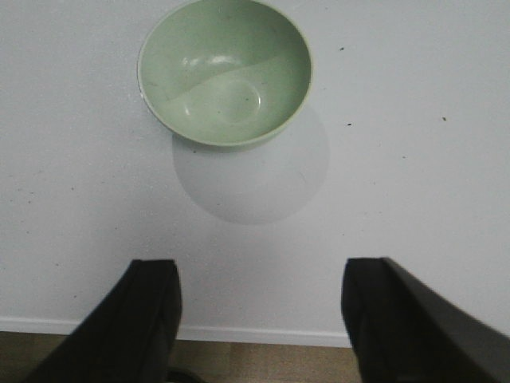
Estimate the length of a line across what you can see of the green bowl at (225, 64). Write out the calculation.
Physical size ≈ 13.4 cm
Opposite edges: (138, 73), (311, 73)
Apparent size = 311 - 138 = 173 px
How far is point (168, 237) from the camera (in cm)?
31.7
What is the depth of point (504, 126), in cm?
36.1
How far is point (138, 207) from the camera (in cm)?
32.4
